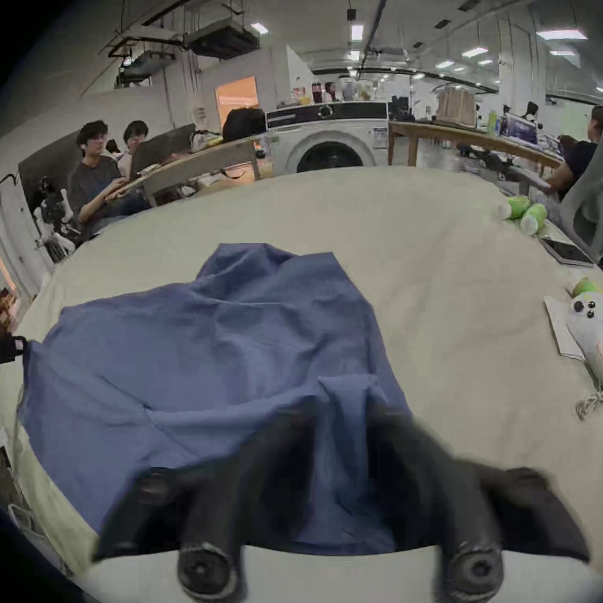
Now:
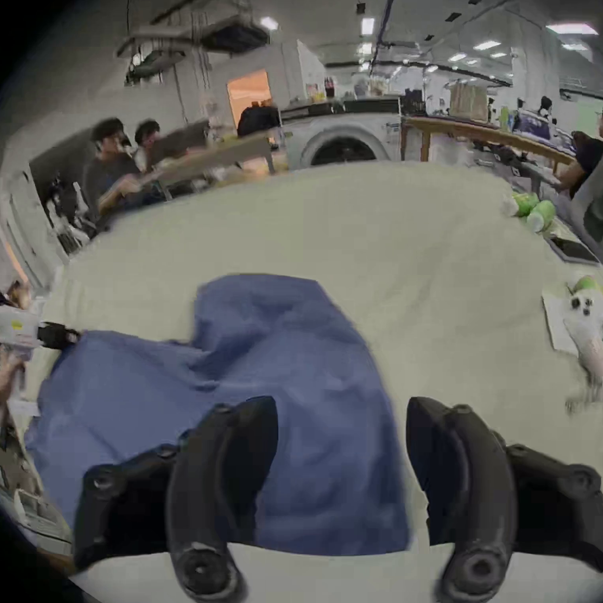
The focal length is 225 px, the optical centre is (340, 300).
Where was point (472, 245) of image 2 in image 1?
[469, 248]
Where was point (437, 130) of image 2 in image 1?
[424, 136]
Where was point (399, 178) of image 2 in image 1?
[391, 182]
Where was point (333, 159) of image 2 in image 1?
[320, 166]
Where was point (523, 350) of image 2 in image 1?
[529, 354]
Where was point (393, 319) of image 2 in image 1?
[395, 328]
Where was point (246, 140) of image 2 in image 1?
[232, 145]
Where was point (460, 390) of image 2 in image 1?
[470, 399]
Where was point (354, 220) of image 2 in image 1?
[346, 224]
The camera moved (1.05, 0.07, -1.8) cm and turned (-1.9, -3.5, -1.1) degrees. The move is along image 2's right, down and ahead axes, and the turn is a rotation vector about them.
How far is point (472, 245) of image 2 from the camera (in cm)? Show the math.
In image 1: (469, 248)
Lens distortion: too large to triangulate
Depth by eye: about 30.2 cm
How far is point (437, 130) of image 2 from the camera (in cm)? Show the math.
In image 1: (424, 136)
Lens distortion: too large to triangulate
Depth by eye: about 80.9 cm
